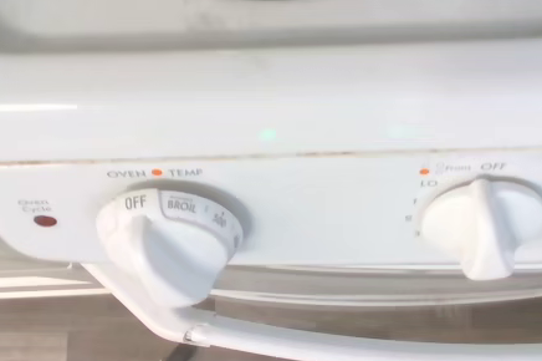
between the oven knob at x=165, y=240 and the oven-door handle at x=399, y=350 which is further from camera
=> Farther: the oven-door handle
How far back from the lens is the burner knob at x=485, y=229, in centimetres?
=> Close to 28.7 cm.
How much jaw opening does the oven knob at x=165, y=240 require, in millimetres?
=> About 55 mm.
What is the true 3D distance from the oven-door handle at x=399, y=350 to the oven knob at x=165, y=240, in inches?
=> It comes to 6.1 in.
